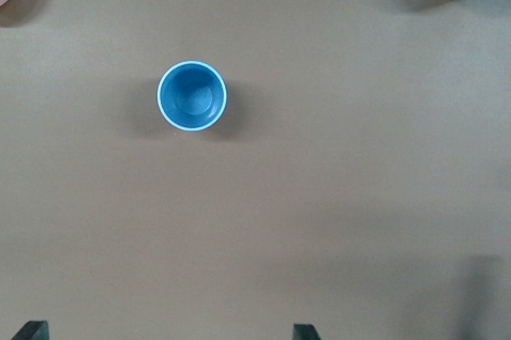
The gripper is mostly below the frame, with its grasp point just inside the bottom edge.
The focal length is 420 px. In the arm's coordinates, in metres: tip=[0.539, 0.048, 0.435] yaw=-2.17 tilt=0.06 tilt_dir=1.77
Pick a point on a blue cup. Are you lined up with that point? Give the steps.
Blue cup: at (193, 93)
Spot straight below the gripper: (203, 177)
Gap right in the image: about -0.013 m
Gap up in the image: about 0.118 m
Image right, in the arm's axes = (cos(yaw), sin(yaw)) = (cos(-2.17), sin(-2.17)) = (-0.564, -0.826)
Image up, in the arm's axes = (-sin(yaw), cos(yaw)) = (0.826, -0.564)
Move = gap right * image right + gap up * image up = -0.013 * (-0.564, -0.826) + 0.118 * (0.826, -0.564) = (0.105, -0.056) m
New position = tip + move = (0.539, 0.048) + (0.105, -0.056) = (0.644, -0.008) m
Length of the move = sqrt(0.105^2 + (-0.056)^2) = 0.119 m
Lined up (within 0.02 m)? 0.119 >= 0.02, so no
